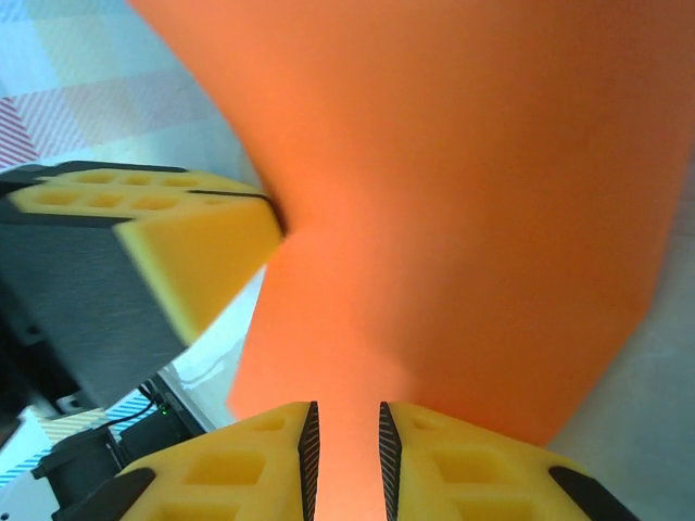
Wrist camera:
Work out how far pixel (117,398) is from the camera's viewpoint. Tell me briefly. Seen from the camera, pixel (117,398) lies at a depth of 115 millimeters.
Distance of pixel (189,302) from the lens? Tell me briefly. From where the picture was taken, pixel (189,302) is about 105 millimeters away.
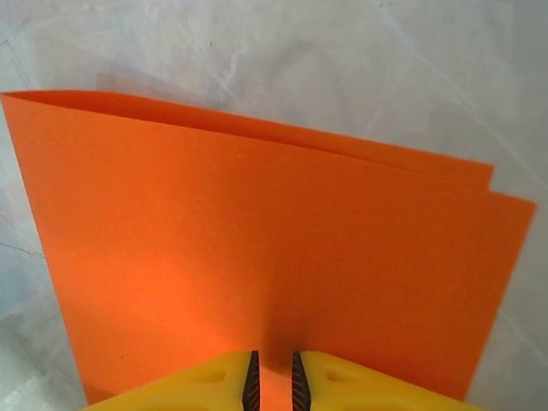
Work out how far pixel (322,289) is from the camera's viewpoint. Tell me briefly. Seen from the camera, pixel (322,289) lies at a depth of 78 millimeters.
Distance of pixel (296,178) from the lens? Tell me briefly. From where the picture was taken, pixel (296,178) is about 71 millimeters away.
